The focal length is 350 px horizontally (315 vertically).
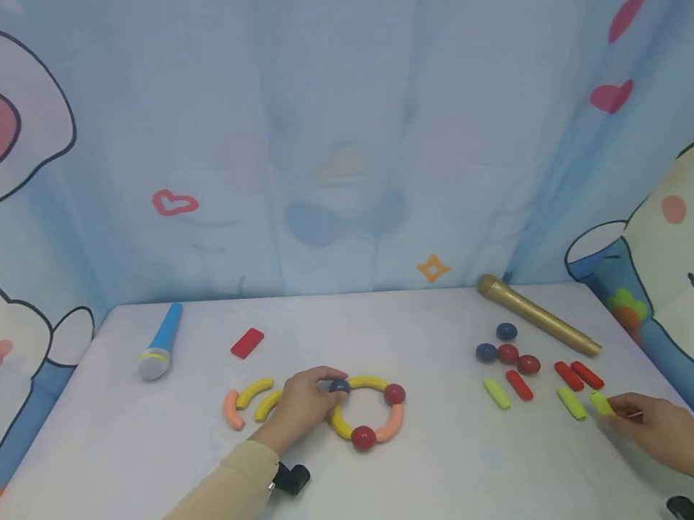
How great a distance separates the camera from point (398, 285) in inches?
30.04

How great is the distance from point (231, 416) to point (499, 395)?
16.48 inches

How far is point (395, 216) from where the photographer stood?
0.599 meters

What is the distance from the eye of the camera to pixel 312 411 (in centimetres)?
48.2

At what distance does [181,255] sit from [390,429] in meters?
0.495

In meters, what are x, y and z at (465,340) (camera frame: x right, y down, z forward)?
(0.218, 0.165, 0.663)

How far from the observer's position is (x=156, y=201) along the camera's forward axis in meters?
0.548

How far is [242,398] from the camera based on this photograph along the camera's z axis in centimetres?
56.4

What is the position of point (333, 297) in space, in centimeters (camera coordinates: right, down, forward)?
(-3.1, 9.0, 77.5)

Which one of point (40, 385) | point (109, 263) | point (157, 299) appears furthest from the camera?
point (157, 299)

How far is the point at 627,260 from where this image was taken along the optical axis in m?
0.720

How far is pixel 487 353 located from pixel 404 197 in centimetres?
32.7

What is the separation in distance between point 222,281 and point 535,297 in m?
0.677

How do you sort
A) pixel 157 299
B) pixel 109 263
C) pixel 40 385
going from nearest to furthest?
pixel 40 385
pixel 109 263
pixel 157 299

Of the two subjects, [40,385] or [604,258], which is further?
[604,258]

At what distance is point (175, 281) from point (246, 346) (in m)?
0.218

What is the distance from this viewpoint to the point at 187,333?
66.1 centimetres

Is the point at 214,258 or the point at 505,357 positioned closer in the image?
the point at 505,357

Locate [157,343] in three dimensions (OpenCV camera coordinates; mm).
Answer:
(-346, 169, 638)

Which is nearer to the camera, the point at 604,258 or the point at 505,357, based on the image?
the point at 505,357

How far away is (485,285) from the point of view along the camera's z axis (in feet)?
2.353

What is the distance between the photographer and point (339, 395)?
0.537 m

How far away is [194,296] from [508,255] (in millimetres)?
661
